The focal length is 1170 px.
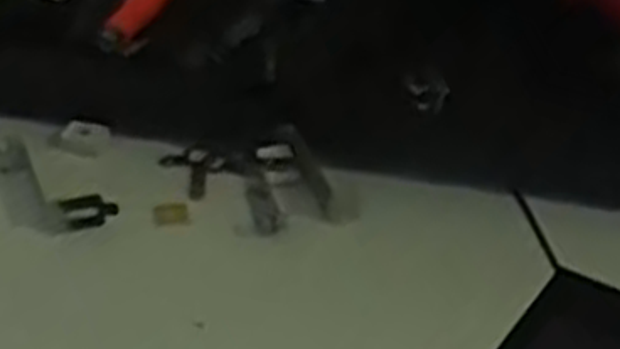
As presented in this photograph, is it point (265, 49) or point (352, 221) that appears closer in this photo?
point (352, 221)

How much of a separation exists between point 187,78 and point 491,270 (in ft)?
0.618

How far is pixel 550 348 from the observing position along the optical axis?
50.9 centimetres

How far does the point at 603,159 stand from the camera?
51.3 centimetres

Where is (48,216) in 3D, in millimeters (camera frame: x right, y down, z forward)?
(-108, 17, 481)

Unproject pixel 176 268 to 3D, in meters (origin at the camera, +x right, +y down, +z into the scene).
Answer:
(-0.053, 0.037, 0.462)

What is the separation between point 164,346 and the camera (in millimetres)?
426

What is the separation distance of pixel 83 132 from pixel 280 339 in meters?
0.155

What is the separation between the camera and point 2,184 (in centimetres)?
50.3

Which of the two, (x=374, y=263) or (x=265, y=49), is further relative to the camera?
(x=265, y=49)

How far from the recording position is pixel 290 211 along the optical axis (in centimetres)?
49.2

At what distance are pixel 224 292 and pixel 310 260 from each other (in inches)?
1.51

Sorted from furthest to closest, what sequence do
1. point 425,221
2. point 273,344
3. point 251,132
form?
point 251,132
point 425,221
point 273,344

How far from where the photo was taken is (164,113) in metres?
0.553

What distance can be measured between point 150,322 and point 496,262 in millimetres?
137

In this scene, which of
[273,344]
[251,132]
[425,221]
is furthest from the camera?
[251,132]

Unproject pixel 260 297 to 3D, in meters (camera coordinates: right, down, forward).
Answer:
(-0.019, 0.047, 0.448)

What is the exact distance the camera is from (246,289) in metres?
0.452

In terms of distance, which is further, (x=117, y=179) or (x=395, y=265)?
(x=117, y=179)

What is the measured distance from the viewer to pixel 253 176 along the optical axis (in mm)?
511

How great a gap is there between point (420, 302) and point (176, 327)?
0.093 meters

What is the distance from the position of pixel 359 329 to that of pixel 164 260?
0.278 feet

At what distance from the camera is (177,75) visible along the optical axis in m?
0.567
